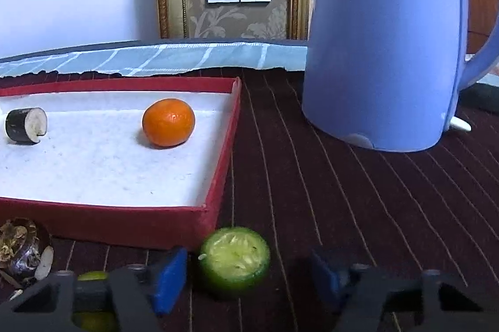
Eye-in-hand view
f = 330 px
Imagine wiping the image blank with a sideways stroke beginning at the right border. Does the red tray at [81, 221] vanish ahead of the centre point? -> No
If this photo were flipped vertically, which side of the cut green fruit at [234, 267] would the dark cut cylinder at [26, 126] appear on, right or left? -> Left
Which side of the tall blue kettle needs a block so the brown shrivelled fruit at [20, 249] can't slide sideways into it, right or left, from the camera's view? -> Left
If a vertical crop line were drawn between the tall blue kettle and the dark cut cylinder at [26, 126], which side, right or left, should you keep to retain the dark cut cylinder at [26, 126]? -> Left
